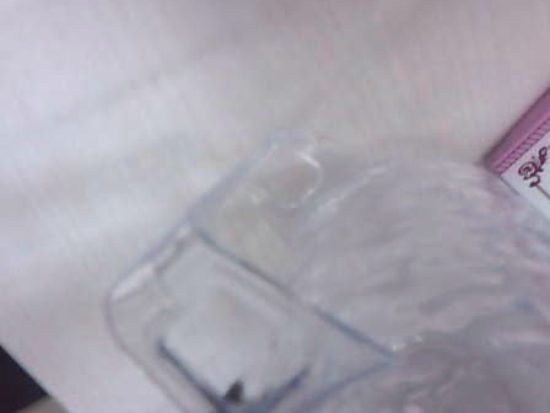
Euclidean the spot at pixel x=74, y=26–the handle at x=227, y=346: 10.8 cm
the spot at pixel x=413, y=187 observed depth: 17.8 cm
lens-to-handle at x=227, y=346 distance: 18.6 cm
